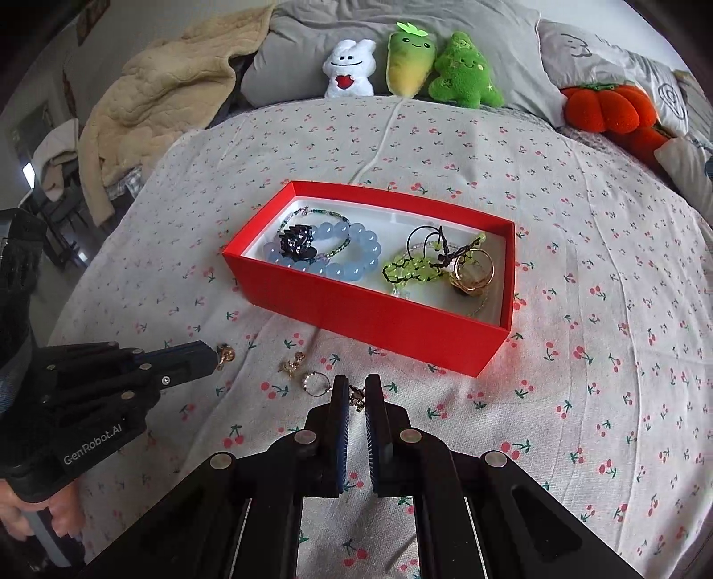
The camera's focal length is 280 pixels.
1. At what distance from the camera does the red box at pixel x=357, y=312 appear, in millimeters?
151
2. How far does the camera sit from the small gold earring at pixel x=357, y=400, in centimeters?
16
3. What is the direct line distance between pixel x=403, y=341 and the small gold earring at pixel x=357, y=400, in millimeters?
44
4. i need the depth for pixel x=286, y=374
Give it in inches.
7
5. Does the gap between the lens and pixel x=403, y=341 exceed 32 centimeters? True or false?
false
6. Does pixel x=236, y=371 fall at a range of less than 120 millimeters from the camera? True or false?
false
